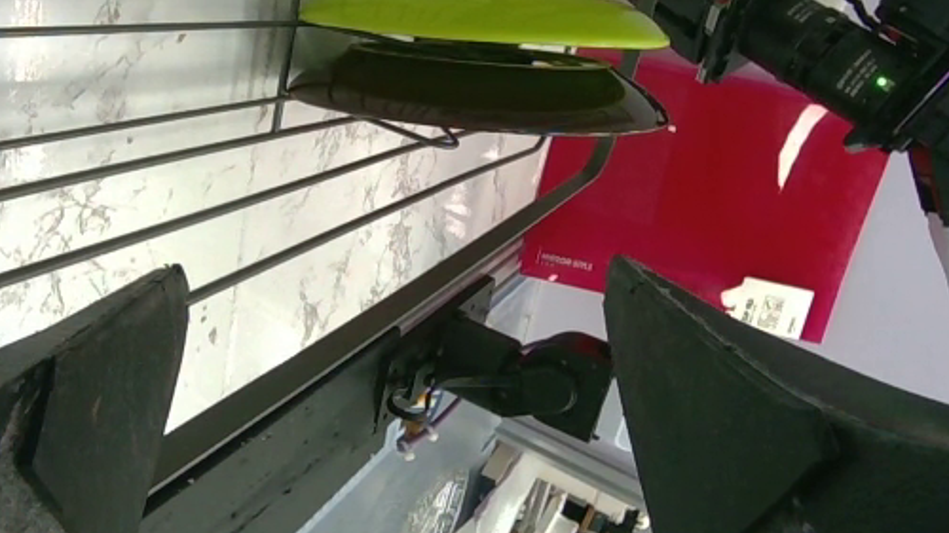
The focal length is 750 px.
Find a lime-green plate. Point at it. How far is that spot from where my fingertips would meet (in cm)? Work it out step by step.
Where the fingertips would meet: at (391, 274), depth ≈ 14.9 cm
Lime-green plate: at (399, 6), depth ≈ 26.5 cm
Ahead = object depth − fingertip depth = 26.5 − 14.9 = 11.6 cm
Right of the fingertips ≈ 0.1 cm
Down from the fingertips ≈ -8.1 cm
Distance = √(ahead² + right² + down²) = √(11.6² + 0.1² + (-8.1)²) = 14.1 cm
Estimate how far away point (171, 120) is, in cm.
28.0
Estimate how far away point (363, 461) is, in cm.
56.8
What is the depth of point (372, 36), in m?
0.305
